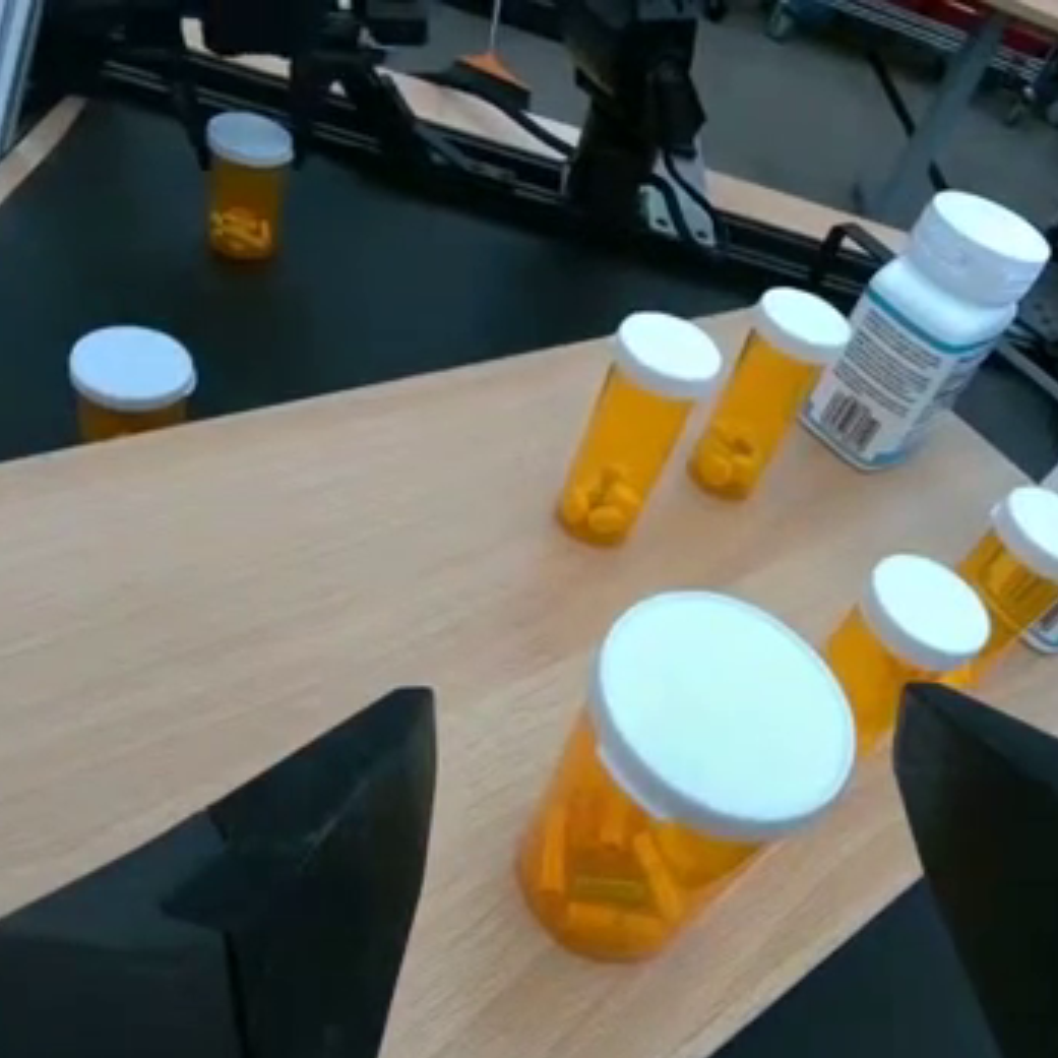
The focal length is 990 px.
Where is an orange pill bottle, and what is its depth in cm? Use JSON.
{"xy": [708, 751], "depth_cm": 15.2}
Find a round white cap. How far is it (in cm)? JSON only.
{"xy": [132, 376], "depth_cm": 38.1}
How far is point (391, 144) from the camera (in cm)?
66.0
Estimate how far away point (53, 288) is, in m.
0.500
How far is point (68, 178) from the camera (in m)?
0.570
